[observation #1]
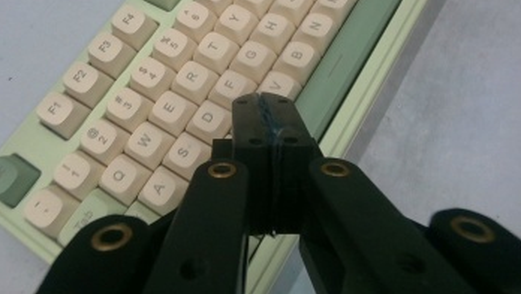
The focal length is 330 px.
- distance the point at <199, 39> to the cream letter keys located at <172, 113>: 4.2cm.
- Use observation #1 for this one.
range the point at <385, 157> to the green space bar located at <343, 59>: 5.2cm.
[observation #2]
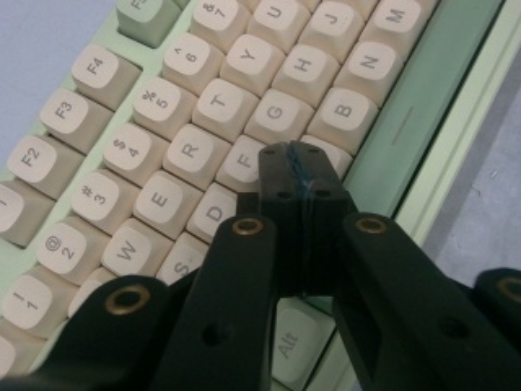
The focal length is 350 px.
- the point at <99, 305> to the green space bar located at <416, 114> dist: 9.7cm.
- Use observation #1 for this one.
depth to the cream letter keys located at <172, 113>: 14.7cm.
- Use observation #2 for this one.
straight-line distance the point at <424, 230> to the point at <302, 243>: 4.5cm.
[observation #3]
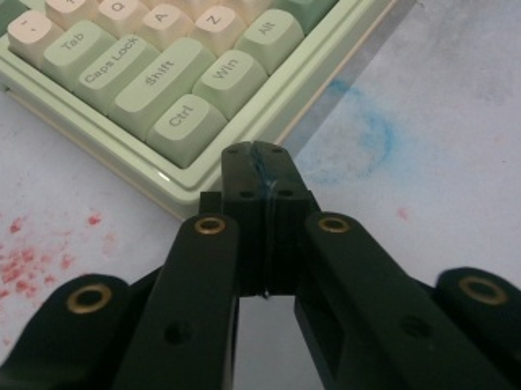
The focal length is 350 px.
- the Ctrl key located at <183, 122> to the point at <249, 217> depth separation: 2.8cm.
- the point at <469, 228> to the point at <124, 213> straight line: 12.0cm.
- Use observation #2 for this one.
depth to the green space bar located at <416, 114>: 10.5cm.
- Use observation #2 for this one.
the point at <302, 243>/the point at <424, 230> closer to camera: The point at <302, 243>.
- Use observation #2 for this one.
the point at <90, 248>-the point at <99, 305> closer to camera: The point at <99, 305>.
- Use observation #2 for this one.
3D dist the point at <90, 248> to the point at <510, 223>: 13.9cm.
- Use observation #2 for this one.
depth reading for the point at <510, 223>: 11.7cm.
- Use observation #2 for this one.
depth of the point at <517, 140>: 12.3cm.
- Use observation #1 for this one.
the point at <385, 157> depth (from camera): 16.2cm.
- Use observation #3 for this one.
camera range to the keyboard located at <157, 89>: 11.5cm.
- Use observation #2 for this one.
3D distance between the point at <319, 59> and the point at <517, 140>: 7.7cm.
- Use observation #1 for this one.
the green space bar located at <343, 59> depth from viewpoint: 15.0cm.
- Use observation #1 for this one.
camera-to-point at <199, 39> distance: 16.1cm.
